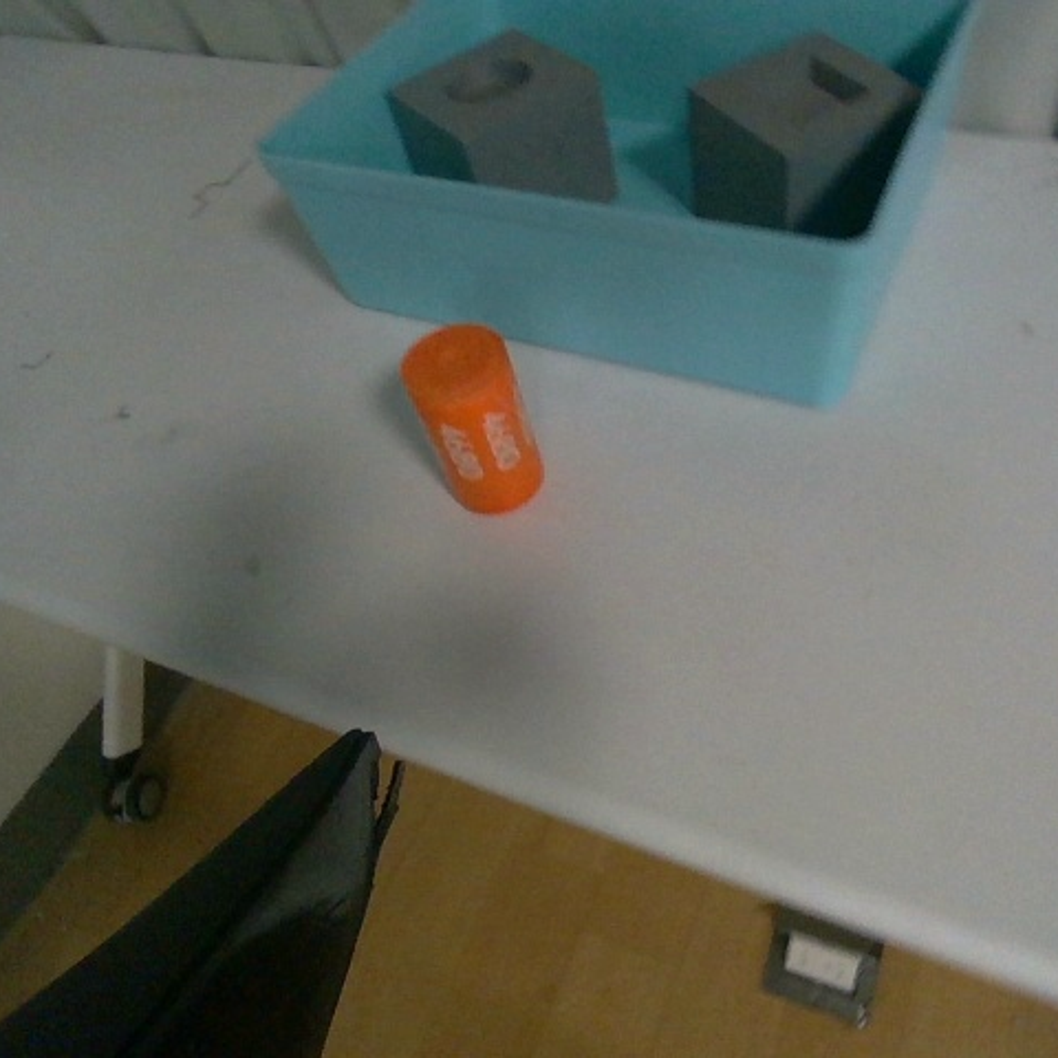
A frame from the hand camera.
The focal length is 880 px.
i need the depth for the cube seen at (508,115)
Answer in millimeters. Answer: 467 millimeters or so.
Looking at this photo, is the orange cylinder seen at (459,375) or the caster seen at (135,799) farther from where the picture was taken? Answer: The caster is further.
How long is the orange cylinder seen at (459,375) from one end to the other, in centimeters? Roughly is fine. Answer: Looks like 9 centimeters.
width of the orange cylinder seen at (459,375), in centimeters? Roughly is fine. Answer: Approximately 4 centimeters.
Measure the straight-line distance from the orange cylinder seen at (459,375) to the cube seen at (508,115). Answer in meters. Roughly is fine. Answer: roughly 0.19 meters
